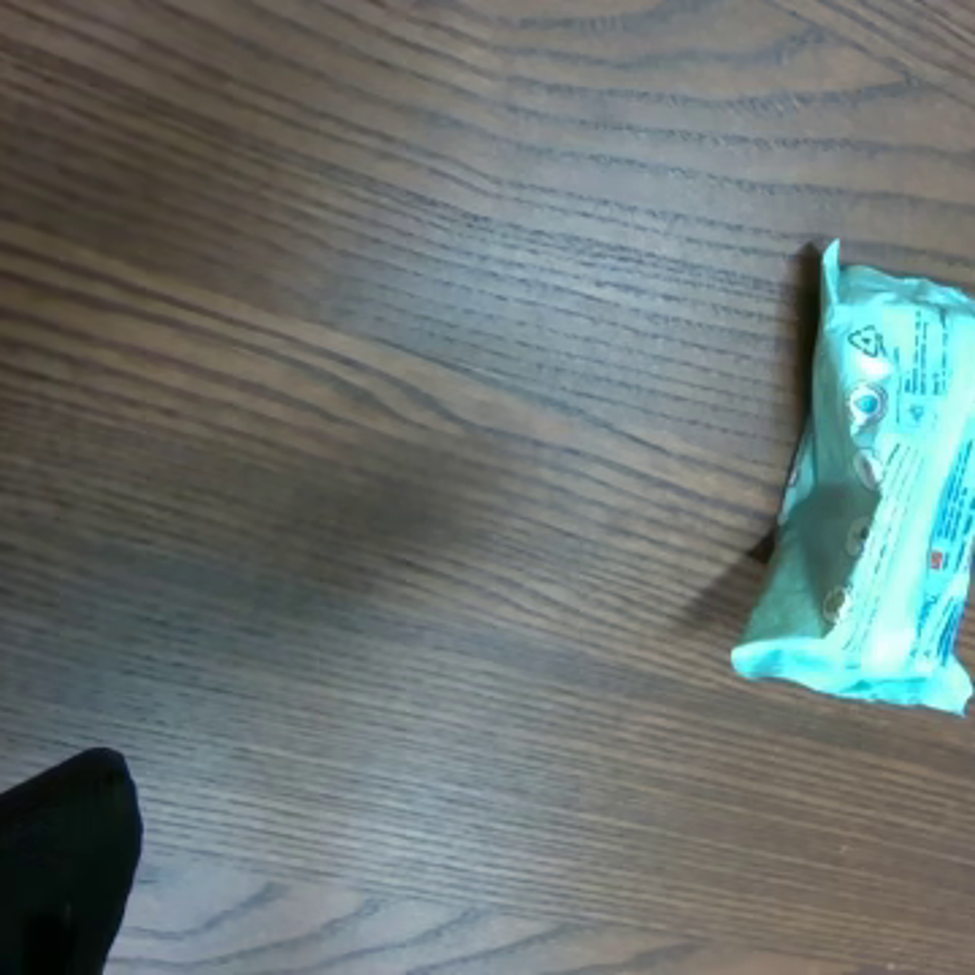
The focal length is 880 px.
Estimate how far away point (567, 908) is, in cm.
28.6
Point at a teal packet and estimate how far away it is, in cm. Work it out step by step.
Pixel: (933, 364)
Endpoints: (847, 697), (942, 288)
Span in the image = sqrt((942 - 847)^2 + (697 - 288)^2) = 420 px
Actual span ≈ 12.2 cm
Distance from the camera = focal length * actual span / span in the image = 880 * 12.2 / 420 = 25.6 cm
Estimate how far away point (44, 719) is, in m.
0.235
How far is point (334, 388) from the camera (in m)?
0.233
